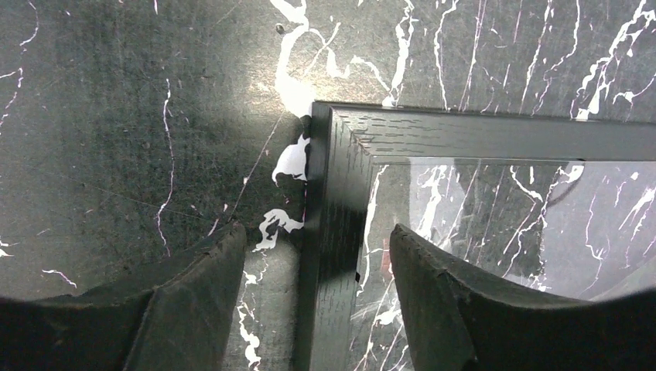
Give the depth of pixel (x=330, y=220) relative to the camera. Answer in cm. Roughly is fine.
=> Roughly 13cm from the viewpoint.
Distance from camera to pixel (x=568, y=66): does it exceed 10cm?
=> Yes.
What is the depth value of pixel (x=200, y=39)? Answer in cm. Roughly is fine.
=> 12cm.
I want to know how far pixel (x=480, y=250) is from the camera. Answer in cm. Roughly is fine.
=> Pixel (x=480, y=250) sits about 20cm away.
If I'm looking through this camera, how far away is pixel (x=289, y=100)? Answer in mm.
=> I'd say 140mm.
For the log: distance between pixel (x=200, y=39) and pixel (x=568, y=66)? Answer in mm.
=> I'd say 186mm.
